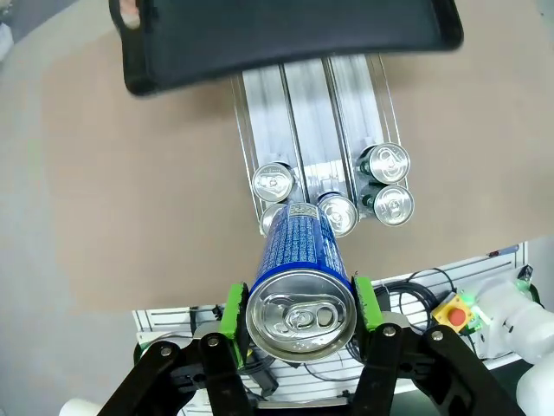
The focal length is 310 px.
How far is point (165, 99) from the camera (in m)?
0.530
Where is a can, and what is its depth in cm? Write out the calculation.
Pixel: (341, 212)
Opposite edges: (329, 192), (350, 230)
Apparent span = √((350 - 329)² + (230 - 192)²) = 43 px
Actual span ≈ 5.3 cm
Depth = focal length × actual span / apparent span = 310 × 5.3 / 43 = 38.2 cm
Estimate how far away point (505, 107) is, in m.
0.462
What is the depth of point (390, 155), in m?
0.365
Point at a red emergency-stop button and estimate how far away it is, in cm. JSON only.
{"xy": [456, 315], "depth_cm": 56.4}
